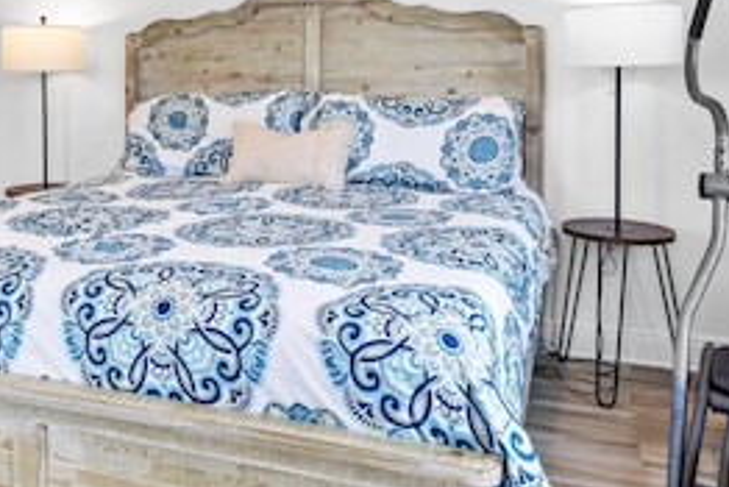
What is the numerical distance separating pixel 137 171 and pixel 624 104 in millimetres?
2021

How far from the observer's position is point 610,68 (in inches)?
130

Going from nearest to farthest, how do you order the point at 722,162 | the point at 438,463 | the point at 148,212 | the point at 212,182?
1. the point at 438,463
2. the point at 722,162
3. the point at 148,212
4. the point at 212,182

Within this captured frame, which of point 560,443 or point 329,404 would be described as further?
point 560,443

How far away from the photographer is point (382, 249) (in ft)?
7.08

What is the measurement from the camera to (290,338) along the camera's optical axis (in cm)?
171

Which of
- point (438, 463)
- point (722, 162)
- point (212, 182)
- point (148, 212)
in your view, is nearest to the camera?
point (438, 463)

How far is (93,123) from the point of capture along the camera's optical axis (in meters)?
4.16

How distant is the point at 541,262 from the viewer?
2.86 m

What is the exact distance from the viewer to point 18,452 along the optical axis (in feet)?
6.13

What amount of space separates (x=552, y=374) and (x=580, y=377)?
102 millimetres

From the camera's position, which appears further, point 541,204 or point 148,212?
point 541,204

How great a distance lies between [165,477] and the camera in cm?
178

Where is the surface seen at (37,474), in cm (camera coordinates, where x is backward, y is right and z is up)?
(-186, -71, -49)

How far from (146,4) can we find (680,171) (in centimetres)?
248

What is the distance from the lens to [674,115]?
11.4 feet

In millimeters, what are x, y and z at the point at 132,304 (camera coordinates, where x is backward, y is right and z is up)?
(-1805, -497, -127)

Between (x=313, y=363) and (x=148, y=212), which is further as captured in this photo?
(x=148, y=212)

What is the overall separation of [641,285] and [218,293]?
232 centimetres

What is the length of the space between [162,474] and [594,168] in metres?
2.39

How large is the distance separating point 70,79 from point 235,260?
8.63ft

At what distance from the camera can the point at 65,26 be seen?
4.03 metres

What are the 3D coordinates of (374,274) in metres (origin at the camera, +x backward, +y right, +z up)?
(-1.91, 0.01, -0.06)
